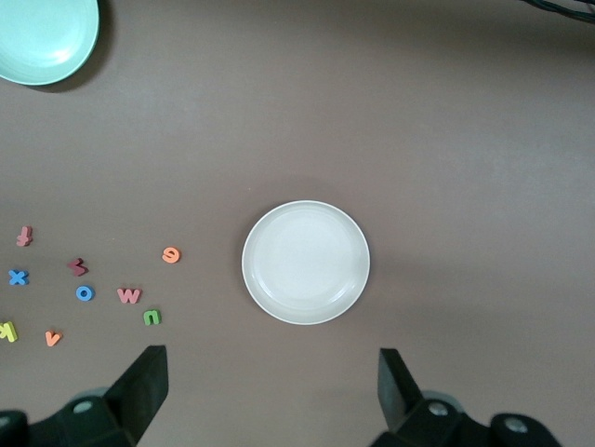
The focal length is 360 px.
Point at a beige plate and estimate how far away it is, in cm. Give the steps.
Pixel: (306, 263)
Opposite edges: (242, 262), (370, 262)
Span in the image = 370 − 242 = 128 px
Physical span ≈ 20.0 cm
Distance from the camera = focal length × physical span / span in the image = 360 × 20.0 / 128 = 56.2 cm
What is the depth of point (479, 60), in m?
0.538
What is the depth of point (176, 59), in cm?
53.4
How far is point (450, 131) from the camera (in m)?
0.554
